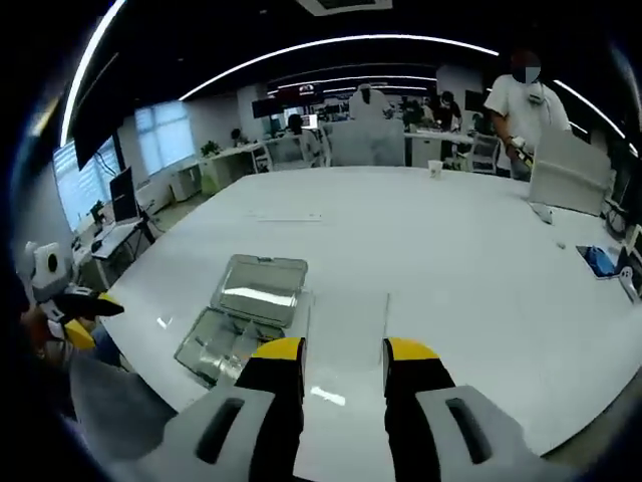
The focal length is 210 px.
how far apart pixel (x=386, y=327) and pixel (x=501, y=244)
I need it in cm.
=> The distance is about 39.5 centimeters.
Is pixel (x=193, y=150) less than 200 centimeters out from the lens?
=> no
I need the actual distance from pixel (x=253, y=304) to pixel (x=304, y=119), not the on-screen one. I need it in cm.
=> Close to 292.9 centimeters.
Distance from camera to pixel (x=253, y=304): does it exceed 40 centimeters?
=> no
